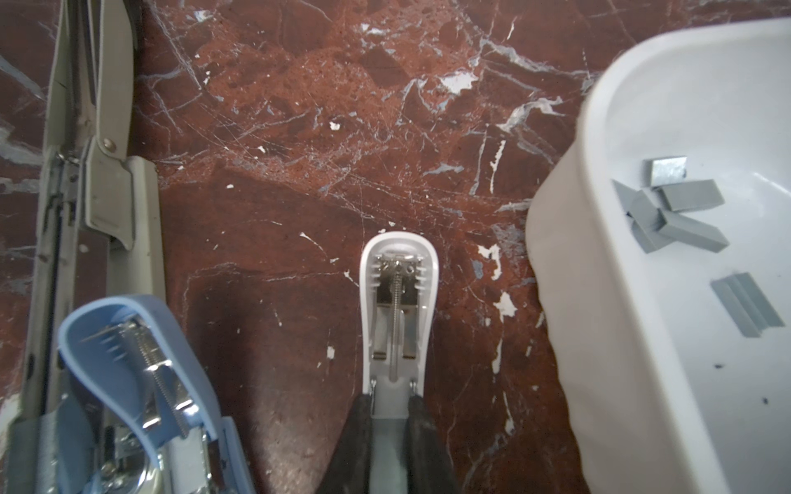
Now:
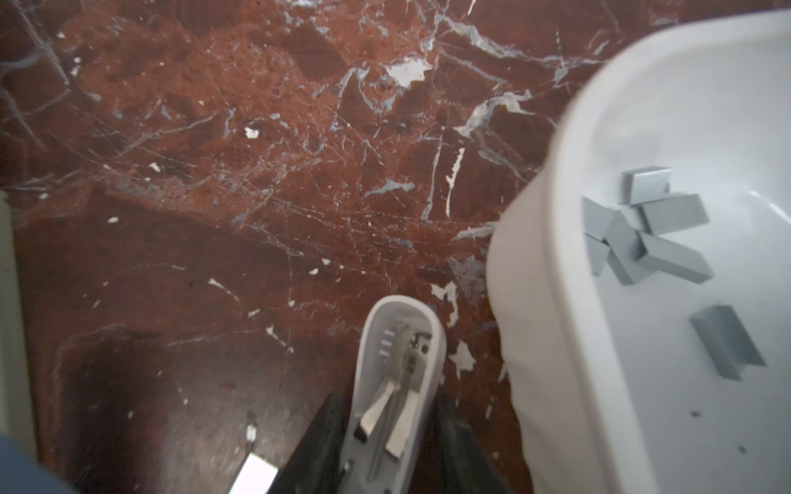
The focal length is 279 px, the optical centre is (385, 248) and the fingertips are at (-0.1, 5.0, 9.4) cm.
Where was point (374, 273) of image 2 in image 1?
[431, 234]
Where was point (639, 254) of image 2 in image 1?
[659, 225]
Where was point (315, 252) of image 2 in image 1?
[383, 216]
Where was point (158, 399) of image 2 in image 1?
[259, 320]
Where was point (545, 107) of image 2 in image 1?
[574, 110]
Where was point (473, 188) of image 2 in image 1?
[513, 172]
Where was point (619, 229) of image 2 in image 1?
[642, 205]
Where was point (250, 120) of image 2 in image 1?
[334, 117]
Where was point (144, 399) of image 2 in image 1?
[249, 319]
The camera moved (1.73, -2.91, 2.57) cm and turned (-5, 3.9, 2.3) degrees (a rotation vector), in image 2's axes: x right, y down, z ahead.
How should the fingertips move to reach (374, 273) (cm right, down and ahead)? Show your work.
Match in image 1: (431, 234)
Lens distortion: small
Corrected for the turn = (431, 234) rotated by (5, -3.9, -2.3) degrees = (411, 208)
Disparity in y = 208 - 273 = -65 px
Pixels from centre = 208 - 248 = -40 px
Depth = (focal length · move down - pixels from centre · move ahead) / disparity = (279 · (-2.91) - (-40) · 2.57) / (-65) = (-811.89 - (-102.8)) / (-65) = -709.09 / (-65) = 10.9 cm
Right of the camera = (x - centre x) · depth / focal length = (374 - 385) · 10.9 / 279 = -0.4 cm
Down from the camera = (y - centre y) · depth / focal length = (273 - 248) · 10.9 / 279 = 1.0 cm
From the fingertips = (right, down, depth) - fingertips = (-0.4, 1.0, 10.9) - (-0.1, 5.0, 9.4) = (-0.3, -4.0, 1.5) cm
Between the fingers? no
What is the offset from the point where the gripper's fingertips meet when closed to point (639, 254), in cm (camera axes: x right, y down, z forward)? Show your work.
Match in image 1: (659, 225)
Lens distortion: small
Corrected for the turn = (659, 225) rotated by (5, -3.9, -2.3) degrees = (625, 192)
Disparity in y = 192 - 254 = -62 px
Pixels from centre = 192 - 248 = -56 px
Depth = (focal length · move down - pixels from centre · move ahead) / disparity = (279 · (-2.91) - (-56) · 2.57) / (-62) = (-811.89 - (-143.92)) / (-62) = -667.97 / (-62) = 10.8 cm
Right of the camera = (x - centre x) · depth / focal length = (639 - 385) · 10.8 / 279 = 9.8 cm
Down from the camera = (y - centre y) · depth / focal length = (254 - 248) · 10.8 / 279 = 0.2 cm
From the fingertips = (right, down, depth) - fingertips = (9.8, 0.2, 10.8) - (-0.1, 5.0, 9.4) = (9.9, -4.8, 1.4) cm
Between the fingers? no
